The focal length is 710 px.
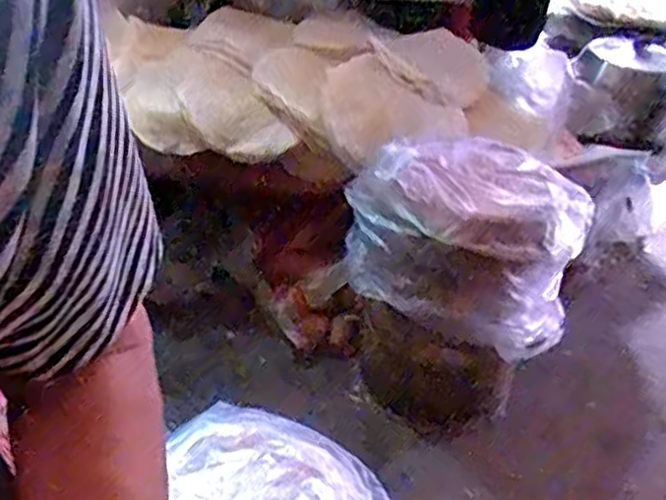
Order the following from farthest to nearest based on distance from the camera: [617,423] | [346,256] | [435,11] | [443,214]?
[435,11], [617,423], [346,256], [443,214]

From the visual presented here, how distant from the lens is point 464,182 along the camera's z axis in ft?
4.388

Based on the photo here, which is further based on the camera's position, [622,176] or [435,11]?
[435,11]

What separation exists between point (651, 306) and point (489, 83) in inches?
32.15

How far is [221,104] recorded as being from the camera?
1721 millimetres

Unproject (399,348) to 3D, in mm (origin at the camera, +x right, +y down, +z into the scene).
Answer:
(147, 218, 1557)

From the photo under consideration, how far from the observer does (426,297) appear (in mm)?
1314

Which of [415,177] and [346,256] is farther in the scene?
[346,256]

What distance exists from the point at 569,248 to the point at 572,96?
2.595ft

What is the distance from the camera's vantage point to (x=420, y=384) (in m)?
1.532

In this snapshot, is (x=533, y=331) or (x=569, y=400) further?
(x=569, y=400)

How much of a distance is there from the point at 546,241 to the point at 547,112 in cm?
92.5

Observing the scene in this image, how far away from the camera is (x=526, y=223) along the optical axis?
1275 mm

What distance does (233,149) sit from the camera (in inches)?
66.42

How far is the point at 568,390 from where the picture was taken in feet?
5.857

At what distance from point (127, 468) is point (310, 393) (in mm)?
1361

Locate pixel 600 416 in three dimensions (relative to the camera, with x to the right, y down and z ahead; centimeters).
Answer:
(65.6, 40.9, 174.3)

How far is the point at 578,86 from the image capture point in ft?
6.332

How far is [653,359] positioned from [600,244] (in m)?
0.349

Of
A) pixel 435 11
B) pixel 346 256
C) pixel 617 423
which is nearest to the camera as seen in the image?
pixel 346 256

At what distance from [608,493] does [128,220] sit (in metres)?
1.523

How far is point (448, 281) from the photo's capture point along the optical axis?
4.150ft

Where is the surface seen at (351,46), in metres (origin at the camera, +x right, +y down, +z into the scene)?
(0.047, -0.518, 1.800)
